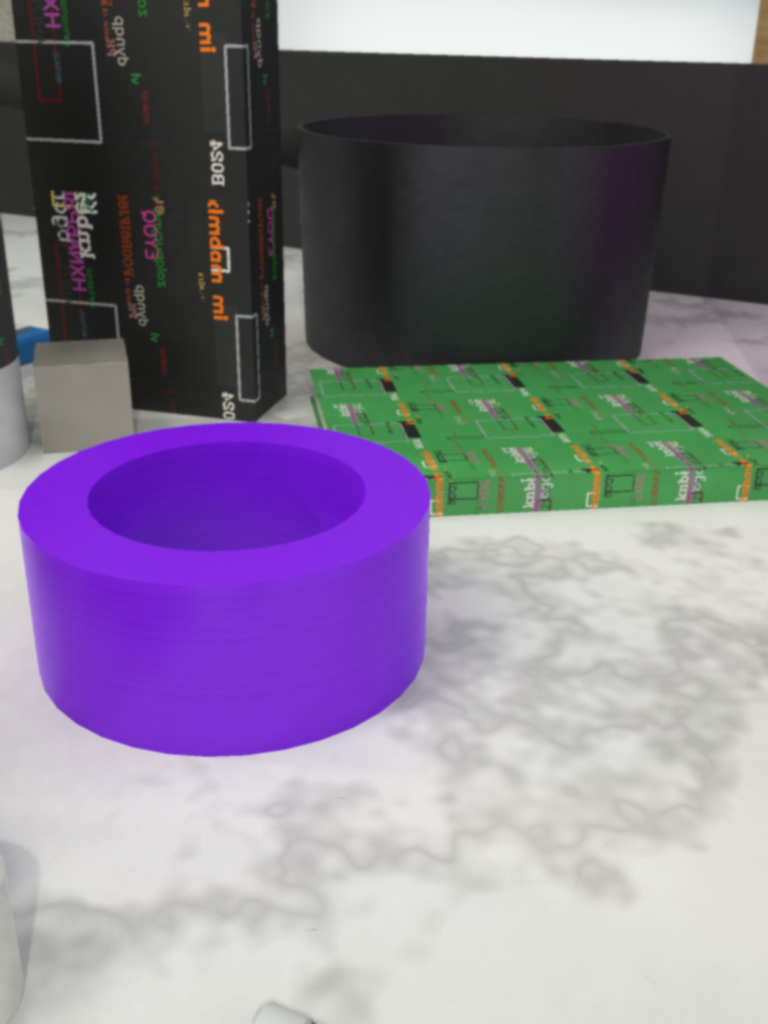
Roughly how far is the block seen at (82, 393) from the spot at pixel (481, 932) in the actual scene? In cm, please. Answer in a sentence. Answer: The vector from the block seen at (82, 393) to the spot at pixel (481, 932) has a length of 30.1 centimeters.
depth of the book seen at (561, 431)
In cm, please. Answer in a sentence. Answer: Along the camera's viewing axis, the book seen at (561, 431) is 44.4 centimeters out.
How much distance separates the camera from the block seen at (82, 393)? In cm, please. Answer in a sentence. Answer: The distance from the camera to the block seen at (82, 393) is 44.6 centimeters.
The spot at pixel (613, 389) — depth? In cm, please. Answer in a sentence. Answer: From the lens, the spot at pixel (613, 389) is about 49.6 centimeters away.
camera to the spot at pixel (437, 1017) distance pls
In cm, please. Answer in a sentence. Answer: The spot at pixel (437, 1017) appears at a camera distance of 19.9 centimeters.
